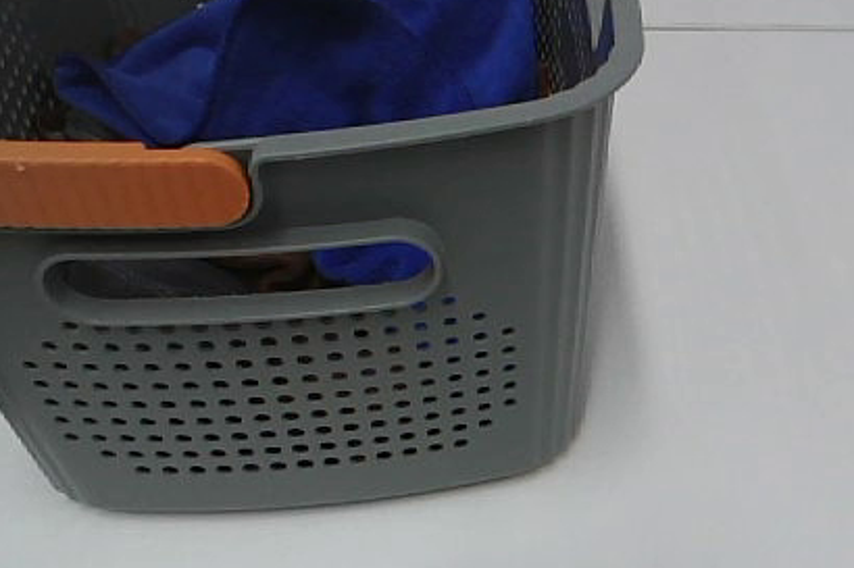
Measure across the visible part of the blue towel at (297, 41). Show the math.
True size ≈ 22.7 cm
Edge pixels: (57, 67), (532, 16)
Size in pixels = √((532 − 57)² + (67 − 16)²) = 478 px
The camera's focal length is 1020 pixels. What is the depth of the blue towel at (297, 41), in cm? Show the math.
Distance from the camera = focal length × true size / size in pixels = 1020 × 22.7 / 478 = 48.4 cm
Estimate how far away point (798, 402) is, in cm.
47.5
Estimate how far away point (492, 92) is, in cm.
51.1
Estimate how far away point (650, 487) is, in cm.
44.3
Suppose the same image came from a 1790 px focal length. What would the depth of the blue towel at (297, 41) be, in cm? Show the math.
Distance from the camera = focal length × true size / size in pixels = 1790 × 22.7 / 478 = 85.0 cm
